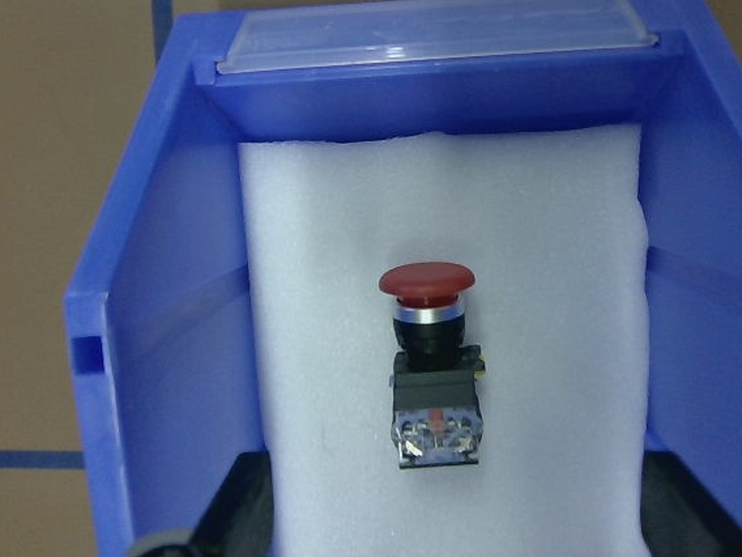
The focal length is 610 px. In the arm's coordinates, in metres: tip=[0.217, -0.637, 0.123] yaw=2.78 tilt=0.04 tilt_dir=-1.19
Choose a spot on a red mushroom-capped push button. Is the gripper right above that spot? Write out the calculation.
Red mushroom-capped push button: pixel (431, 368)
Going straight down, the gripper lands at: (453, 375)
Offset right in the picture ≈ -0.008 m
Offset up in the picture ≈ 0.002 m
Picture right, in the arm's axes = (cos(yaw), sin(yaw)) = (cos(2.78), sin(2.78)) = (-0.935, 0.354)
Picture up, in the arm's axes = (-sin(yaw), cos(yaw)) = (-0.354, -0.935)
Move = offset right × picture right + offset up × picture up = -0.008 × (-0.935, 0.354) + 0.002 × (-0.354, -0.935) = (0.007, -0.005) m
Target = tip + move = (0.217, -0.637) + (0.007, -0.005) = (0.224, -0.642) m
Length of the move = √(0.007² + (-0.005)²) = 0.009 m
Lined up (within 0.02 m)? 0.009 < 0.02, so yes
